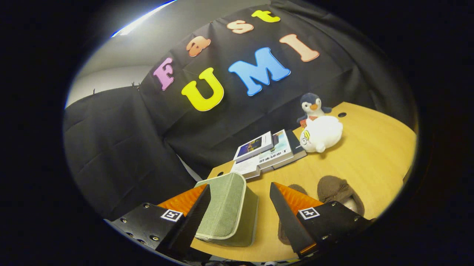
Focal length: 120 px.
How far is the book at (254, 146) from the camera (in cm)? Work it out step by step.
Physical size ≈ 23.9 cm
Edge pixels: (233, 158), (272, 138)
Size in the image = sqrt((272 - 233)^2 + (158 - 138)^2) = 44 px
Distance = focal length * physical size / size in the image = 120 * 23.9 / 44 = 65.2 cm
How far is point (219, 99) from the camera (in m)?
0.838
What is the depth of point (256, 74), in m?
0.705
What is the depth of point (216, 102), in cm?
85.5
